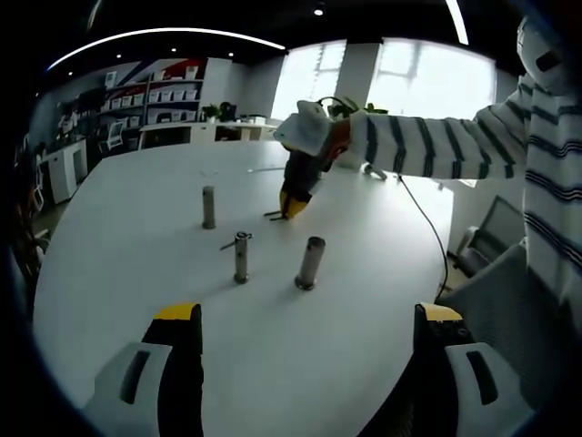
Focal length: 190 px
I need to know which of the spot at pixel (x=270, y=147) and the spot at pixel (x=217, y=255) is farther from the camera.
The spot at pixel (x=270, y=147).

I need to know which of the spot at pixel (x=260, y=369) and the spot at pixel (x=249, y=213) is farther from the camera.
The spot at pixel (x=249, y=213).

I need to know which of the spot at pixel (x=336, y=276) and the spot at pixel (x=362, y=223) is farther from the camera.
The spot at pixel (x=362, y=223).

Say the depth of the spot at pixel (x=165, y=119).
3.252 m.

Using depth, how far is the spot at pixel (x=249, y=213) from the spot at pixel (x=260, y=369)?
0.269 m.

